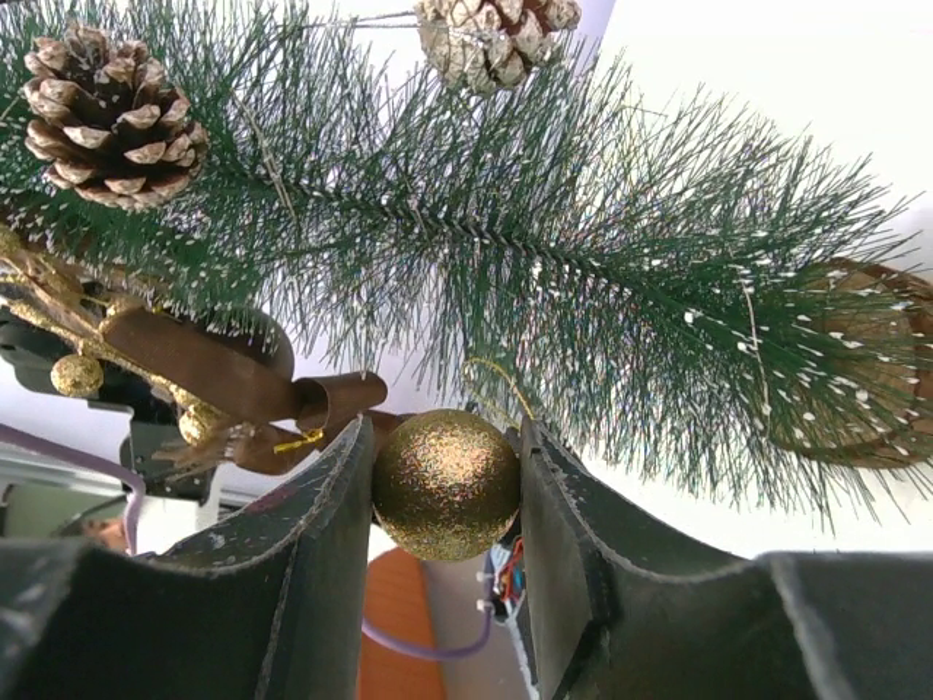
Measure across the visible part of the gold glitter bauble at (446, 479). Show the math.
True span: about 3.4 cm
Edges: (446, 409), (446, 560)
Span in the image = 560 - 409 = 151 px
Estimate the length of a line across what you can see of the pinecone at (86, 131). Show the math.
True span: about 3.7 cm
Edges: (44, 162), (166, 74)
Span in the image = sqrt((166 - 44)^2 + (162 - 74)^2) = 150 px
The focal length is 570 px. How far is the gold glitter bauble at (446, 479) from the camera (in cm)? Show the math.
Distance = focal length * true span / span in the image = 570 * 3.4 / 151 = 12.8 cm
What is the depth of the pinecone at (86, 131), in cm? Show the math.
Distance = focal length * true span / span in the image = 570 * 3.7 / 150 = 14.1 cm
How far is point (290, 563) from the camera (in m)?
0.064
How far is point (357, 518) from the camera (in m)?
0.101
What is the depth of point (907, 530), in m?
0.195
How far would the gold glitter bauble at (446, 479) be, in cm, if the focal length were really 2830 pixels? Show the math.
Distance = focal length * true span / span in the image = 2830 * 3.4 / 151 = 63.7 cm
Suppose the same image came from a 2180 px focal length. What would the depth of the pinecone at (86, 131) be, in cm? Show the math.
Distance = focal length * true span / span in the image = 2180 * 3.7 / 150 = 53.8 cm
